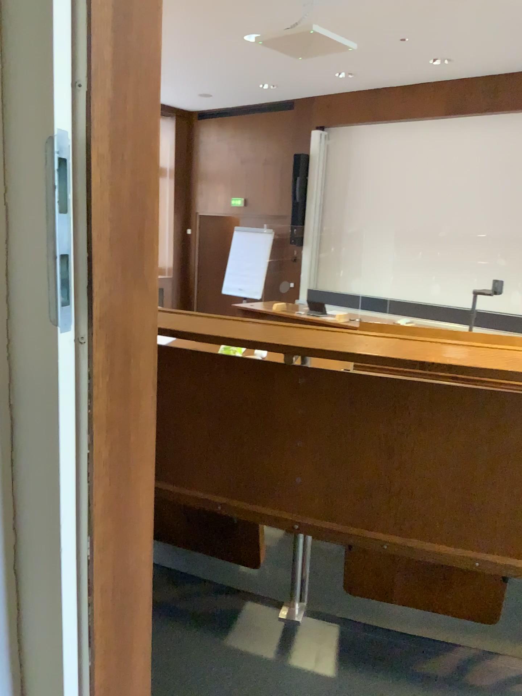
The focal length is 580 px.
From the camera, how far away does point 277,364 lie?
4.52ft

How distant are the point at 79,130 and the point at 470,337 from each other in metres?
0.94

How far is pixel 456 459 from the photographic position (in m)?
1.32

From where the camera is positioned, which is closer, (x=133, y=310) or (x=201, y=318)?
(x=133, y=310)

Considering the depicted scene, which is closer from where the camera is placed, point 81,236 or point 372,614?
point 81,236

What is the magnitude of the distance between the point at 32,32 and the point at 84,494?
39 centimetres

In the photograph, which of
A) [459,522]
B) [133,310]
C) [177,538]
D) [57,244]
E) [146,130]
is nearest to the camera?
[57,244]

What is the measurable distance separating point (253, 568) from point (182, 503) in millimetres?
449

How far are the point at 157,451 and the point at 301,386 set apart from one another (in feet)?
1.61

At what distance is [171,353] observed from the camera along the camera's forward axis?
1488mm

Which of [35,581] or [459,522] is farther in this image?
[459,522]

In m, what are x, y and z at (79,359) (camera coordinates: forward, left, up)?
(0.50, 0.16, -0.02)

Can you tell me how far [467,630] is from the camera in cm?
153

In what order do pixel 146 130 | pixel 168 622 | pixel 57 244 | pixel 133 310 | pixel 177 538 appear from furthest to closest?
pixel 177 538, pixel 168 622, pixel 133 310, pixel 146 130, pixel 57 244

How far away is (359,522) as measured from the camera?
144cm

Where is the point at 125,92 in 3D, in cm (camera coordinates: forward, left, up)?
(50, 12, 21)

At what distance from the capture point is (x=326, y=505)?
1459mm

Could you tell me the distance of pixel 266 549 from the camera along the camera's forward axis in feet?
7.49

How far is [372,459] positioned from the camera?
138 cm

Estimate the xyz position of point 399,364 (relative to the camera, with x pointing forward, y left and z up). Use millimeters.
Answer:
(1182, -284, -49)

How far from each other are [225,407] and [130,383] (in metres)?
0.93

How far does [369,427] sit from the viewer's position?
4.48ft

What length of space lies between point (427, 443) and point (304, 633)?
595mm
